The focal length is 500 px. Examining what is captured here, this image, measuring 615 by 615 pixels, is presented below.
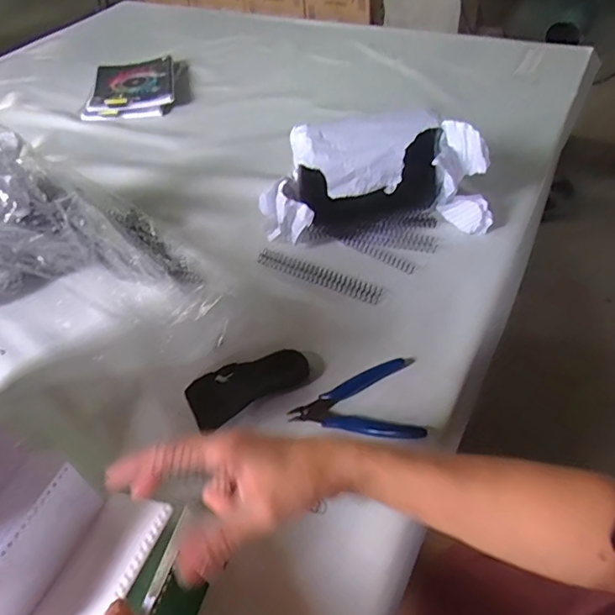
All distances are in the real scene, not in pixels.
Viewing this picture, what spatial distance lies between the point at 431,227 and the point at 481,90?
0.526m

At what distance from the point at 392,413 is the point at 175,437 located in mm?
205

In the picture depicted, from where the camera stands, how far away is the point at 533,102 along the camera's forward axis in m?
0.970

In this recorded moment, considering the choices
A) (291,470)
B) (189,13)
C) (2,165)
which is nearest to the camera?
(291,470)

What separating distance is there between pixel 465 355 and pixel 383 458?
23.5 cm

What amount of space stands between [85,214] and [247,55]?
0.759 meters

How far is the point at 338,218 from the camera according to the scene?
2.048 ft

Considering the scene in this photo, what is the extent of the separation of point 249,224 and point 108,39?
0.979 metres

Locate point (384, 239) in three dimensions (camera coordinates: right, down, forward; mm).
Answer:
(95, -84, 621)

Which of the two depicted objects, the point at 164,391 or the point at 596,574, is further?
the point at 164,391

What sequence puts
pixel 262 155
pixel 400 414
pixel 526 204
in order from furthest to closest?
1. pixel 262 155
2. pixel 526 204
3. pixel 400 414

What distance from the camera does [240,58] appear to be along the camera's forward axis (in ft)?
3.754

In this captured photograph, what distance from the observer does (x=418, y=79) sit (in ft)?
2.879

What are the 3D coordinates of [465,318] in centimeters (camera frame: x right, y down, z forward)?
(17.8, 1.2, 56.3)

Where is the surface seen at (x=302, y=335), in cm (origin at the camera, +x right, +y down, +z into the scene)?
(-0.6, 3.0, 53.4)

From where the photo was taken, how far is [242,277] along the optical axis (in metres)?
0.593

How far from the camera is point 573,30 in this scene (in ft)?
4.366

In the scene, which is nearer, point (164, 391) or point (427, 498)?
point (427, 498)

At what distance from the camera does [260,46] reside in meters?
1.124

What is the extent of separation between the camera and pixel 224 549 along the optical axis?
0.940 feet

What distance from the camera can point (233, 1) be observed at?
1.882 m

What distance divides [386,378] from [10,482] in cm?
32.5

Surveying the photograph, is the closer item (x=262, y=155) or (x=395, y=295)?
(x=395, y=295)
